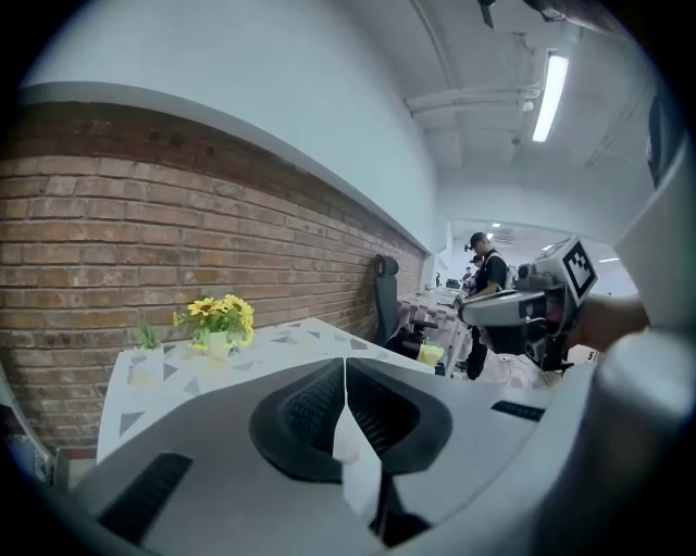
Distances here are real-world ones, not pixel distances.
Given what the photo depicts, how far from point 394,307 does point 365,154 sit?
1.093m

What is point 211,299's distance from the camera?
40.0cm

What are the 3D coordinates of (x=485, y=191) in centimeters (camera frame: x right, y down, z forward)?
(246.7, -151.8, 212.7)

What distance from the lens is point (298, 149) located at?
459 mm

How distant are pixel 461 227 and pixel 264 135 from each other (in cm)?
585.8

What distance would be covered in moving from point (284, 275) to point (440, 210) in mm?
3068

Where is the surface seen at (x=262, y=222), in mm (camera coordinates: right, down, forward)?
(-302, -210, 553)

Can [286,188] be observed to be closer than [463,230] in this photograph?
Yes

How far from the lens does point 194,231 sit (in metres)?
0.379

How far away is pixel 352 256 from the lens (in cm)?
103.7

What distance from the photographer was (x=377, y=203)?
3.032 ft

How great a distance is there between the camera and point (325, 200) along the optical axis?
78.2 cm

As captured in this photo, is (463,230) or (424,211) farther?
(463,230)

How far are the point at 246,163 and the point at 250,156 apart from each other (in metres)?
0.033

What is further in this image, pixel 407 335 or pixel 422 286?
pixel 422 286

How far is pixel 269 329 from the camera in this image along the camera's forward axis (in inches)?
24.43

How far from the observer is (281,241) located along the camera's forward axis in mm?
631
